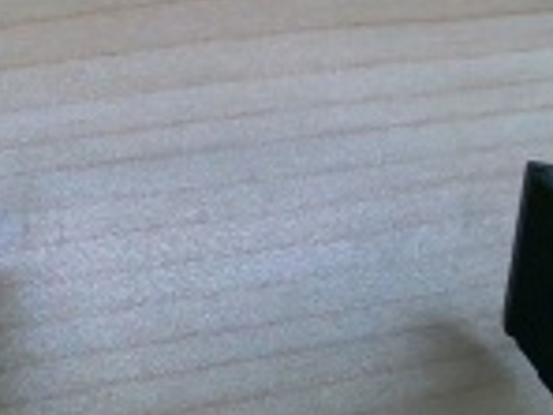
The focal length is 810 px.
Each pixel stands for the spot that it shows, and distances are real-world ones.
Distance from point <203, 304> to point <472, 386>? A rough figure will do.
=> 0.04 m
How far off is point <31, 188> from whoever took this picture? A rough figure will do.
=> 0.11 m
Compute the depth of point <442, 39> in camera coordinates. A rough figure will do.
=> 0.14 m
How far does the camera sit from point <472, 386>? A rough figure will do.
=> 0.11 m
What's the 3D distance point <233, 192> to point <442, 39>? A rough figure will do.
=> 0.05 m
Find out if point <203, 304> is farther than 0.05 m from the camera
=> yes
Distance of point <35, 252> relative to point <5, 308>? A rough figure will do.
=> 0.01 m
